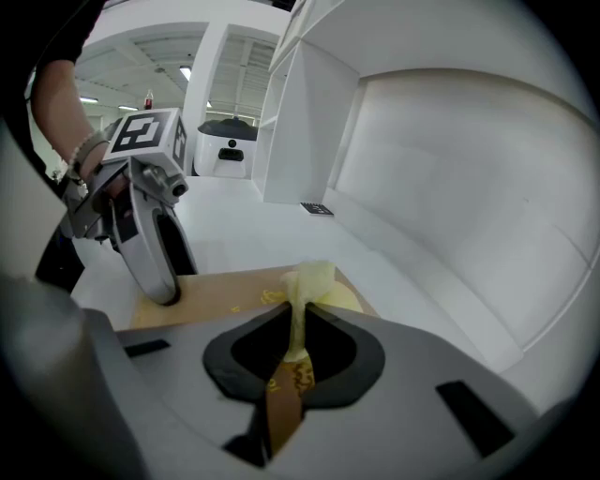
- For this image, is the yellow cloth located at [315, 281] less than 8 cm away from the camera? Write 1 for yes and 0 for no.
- 0
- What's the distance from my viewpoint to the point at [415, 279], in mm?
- Around 246 mm.
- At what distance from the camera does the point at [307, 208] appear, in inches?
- Around 17.9 in.
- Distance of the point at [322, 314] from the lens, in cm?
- Around 8.3 cm.
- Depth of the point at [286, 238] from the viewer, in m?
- Around 0.295 m.
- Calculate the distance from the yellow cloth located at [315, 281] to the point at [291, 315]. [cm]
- Around 3.2 cm.
